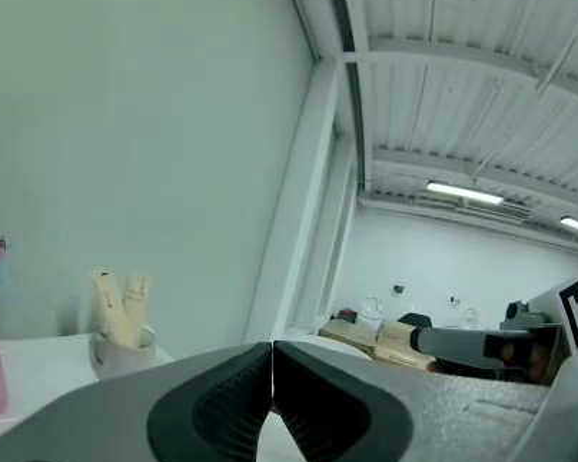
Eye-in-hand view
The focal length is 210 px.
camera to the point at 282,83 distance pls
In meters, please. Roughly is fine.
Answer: 1.09 meters.
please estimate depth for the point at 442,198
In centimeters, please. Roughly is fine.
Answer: 345 centimeters.
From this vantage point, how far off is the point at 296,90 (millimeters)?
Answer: 1278 millimeters.
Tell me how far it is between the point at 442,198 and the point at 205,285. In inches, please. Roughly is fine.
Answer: 164 inches.
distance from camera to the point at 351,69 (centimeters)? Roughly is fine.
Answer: 177 centimeters.
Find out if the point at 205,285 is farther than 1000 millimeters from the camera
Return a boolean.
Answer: False
